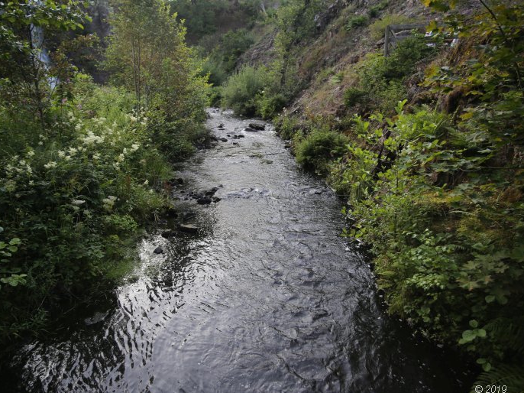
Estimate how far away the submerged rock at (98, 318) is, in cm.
460.9
